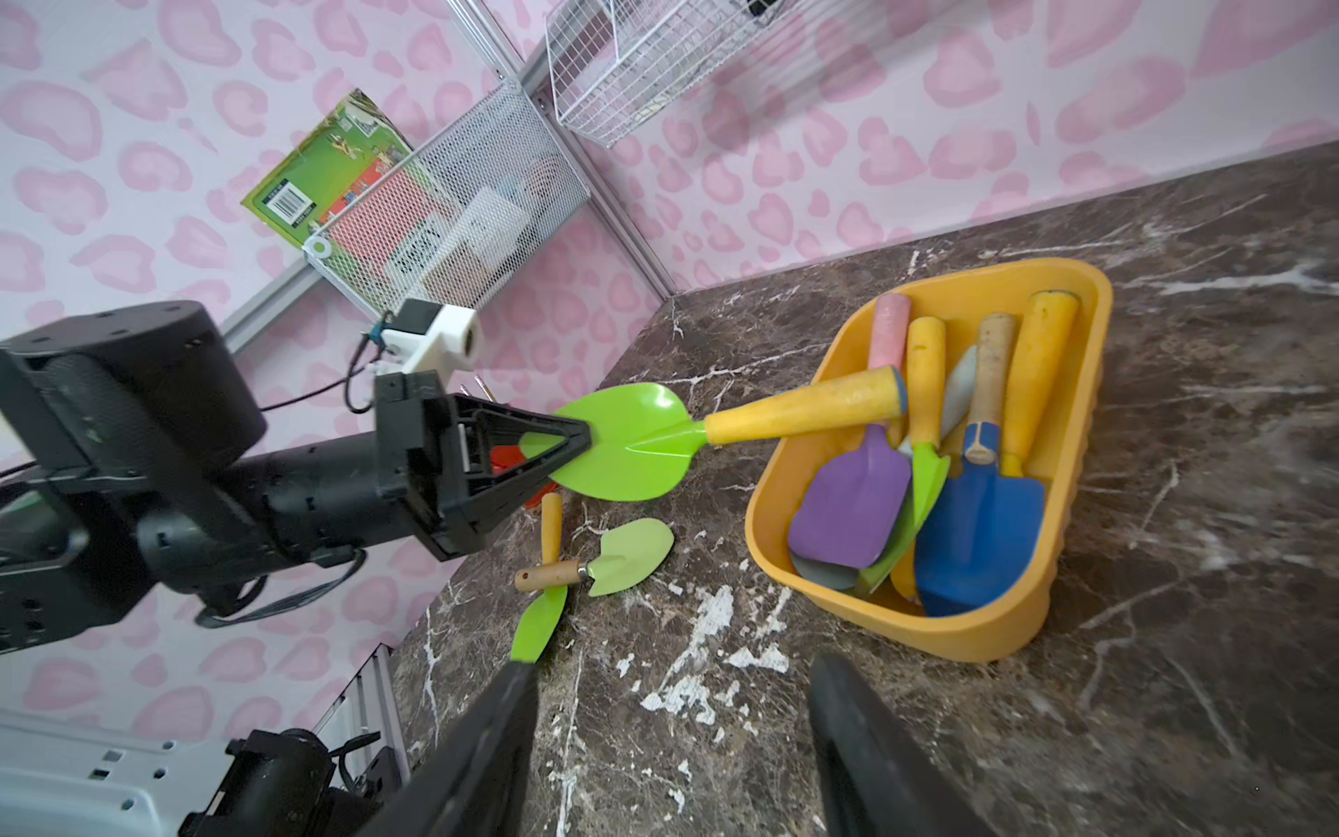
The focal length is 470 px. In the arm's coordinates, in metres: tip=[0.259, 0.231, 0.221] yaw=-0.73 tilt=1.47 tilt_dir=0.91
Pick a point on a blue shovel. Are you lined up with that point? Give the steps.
Blue shovel: at (983, 524)
Going straight down, the gripper lands: below the image
Gap right in the image ≈ 0.088 m
Gap up in the image ≈ 0.138 m
Image right, in the arm's axes = (cos(yaw), sin(yaw)) = (cos(-0.73), sin(-0.73)) = (0.745, -0.667)
Image up, in the arm's axes = (-sin(yaw), cos(yaw)) = (0.667, 0.745)
Move = gap right × image right + gap up × image up = 0.088 × (0.745, -0.667) + 0.138 × (0.667, 0.745) = (0.158, 0.044) m
Target = tip + move = (0.259, 0.231) + (0.158, 0.044) = (0.417, 0.275) m
Distance to move = √(0.158² + 0.044²) = 0.164 m
Lined up (within 0.02 m)? 0.164 ≥ 0.02, so no
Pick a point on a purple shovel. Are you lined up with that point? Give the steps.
Purple shovel: at (853, 498)
Going straight down, the gripper lands: below the image
Gap right in the image ≈ 0.032 m
Gap up in the image ≈ 0.186 m
Image right, in the arm's axes = (cos(yaw), sin(yaw)) = (cos(-0.73), sin(-0.73)) = (0.745, -0.667)
Image up, in the arm's axes = (-sin(yaw), cos(yaw)) = (0.667, 0.745)
Move = gap right × image right + gap up × image up = 0.032 × (0.745, -0.667) + 0.186 × (0.667, 0.745) = (0.148, 0.117) m
Target = tip + move = (0.259, 0.231) + (0.148, 0.117) = (0.407, 0.348) m
Distance to move = √(0.148² + 0.117²) = 0.189 m
Lined up (within 0.02 m)? 0.189 ≥ 0.02, so no
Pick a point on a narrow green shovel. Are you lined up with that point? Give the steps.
Narrow green shovel: at (648, 437)
Going straight down, the gripper lands: below the image
Gap right in the image ≈ -0.050 m
Gap up in the image ≈ 0.177 m
Image right, in the arm's axes = (cos(yaw), sin(yaw)) = (cos(-0.73), sin(-0.73)) = (0.745, -0.667)
Image up, in the arm's axes = (-sin(yaw), cos(yaw)) = (0.667, 0.745)
Move = gap right × image right + gap up × image up = -0.050 × (0.745, -0.667) + 0.177 × (0.667, 0.745) = (0.081, 0.165) m
Target = tip + move = (0.259, 0.231) + (0.081, 0.165) = (0.340, 0.396) m
Distance to move = √(0.081² + 0.165²) = 0.184 m
Lined up (within 0.02 m)? 0.184 ≥ 0.02, so no
